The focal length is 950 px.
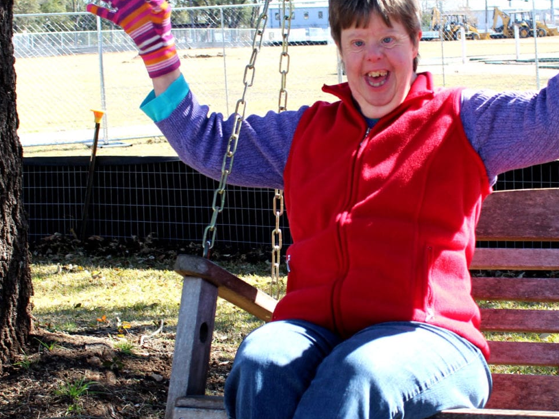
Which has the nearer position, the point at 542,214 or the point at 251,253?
the point at 542,214

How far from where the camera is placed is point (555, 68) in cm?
1754

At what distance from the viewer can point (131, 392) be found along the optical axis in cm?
377

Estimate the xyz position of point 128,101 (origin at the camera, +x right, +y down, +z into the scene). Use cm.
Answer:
(-274, -198, 1758)

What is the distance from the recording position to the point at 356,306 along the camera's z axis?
235 centimetres

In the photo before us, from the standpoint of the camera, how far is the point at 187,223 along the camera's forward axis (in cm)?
680

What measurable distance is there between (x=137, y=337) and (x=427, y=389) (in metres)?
2.67

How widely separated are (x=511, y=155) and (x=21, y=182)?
6.97 feet

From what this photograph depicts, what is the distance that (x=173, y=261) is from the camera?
667 cm

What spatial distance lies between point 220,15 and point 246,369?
36.3ft

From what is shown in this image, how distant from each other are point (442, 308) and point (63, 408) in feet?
5.74

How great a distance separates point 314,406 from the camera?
2016 mm

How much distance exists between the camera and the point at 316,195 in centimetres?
250

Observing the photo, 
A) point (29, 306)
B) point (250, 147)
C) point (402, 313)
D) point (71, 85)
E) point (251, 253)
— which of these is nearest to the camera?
point (402, 313)

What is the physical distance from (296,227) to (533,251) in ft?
2.78

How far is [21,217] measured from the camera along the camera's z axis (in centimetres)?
379

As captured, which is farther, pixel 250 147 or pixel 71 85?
pixel 71 85

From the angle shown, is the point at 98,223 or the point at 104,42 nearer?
the point at 98,223

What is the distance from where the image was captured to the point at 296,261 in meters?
2.51

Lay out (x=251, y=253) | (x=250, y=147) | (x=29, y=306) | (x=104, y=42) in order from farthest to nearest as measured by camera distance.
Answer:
(x=104, y=42) → (x=251, y=253) → (x=29, y=306) → (x=250, y=147)

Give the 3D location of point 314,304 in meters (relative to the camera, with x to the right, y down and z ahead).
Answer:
(0.09, 0.24, 2.40)

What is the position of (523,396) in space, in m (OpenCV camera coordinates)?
(0.70, 0.54, 2.69)

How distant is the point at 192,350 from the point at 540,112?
1.07 m
